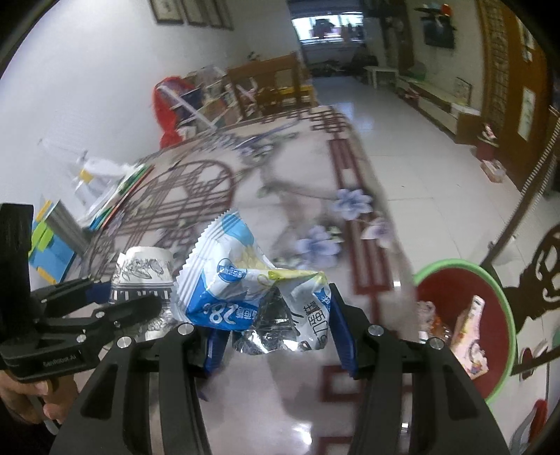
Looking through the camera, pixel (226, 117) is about 50 in away.
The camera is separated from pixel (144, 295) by 5 in.
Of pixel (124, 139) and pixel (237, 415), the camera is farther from pixel (124, 139).
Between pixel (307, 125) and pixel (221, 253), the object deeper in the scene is pixel (307, 125).
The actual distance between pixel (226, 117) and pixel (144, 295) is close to 56 in.
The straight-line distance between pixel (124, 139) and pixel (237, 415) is 43 in.
